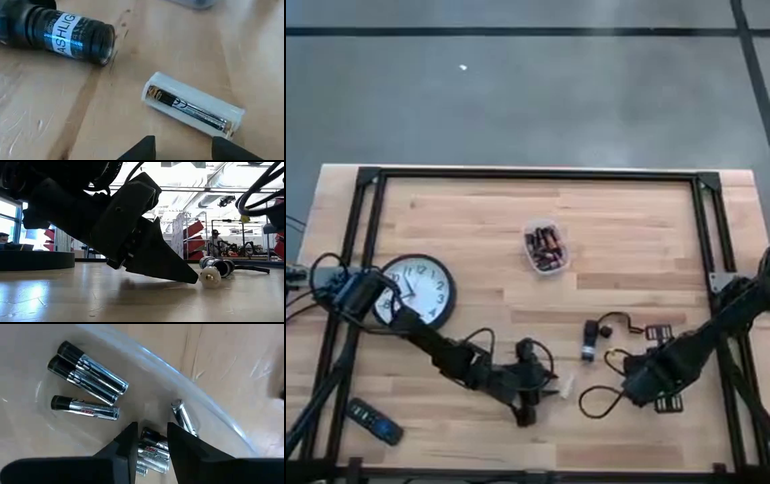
1. How far past the fingertips, in the pointing direction, is the black flashlight @ x=35, y=25 in mm?
Around 46 mm
2. How far past the fingertips, in the pointing direction, is the white battery @ x=193, y=111 in mm?
Around 11 mm
3. By how much, and which way, is the white battery @ x=193, y=111 off to the side of the gripper in mm?
6 mm right
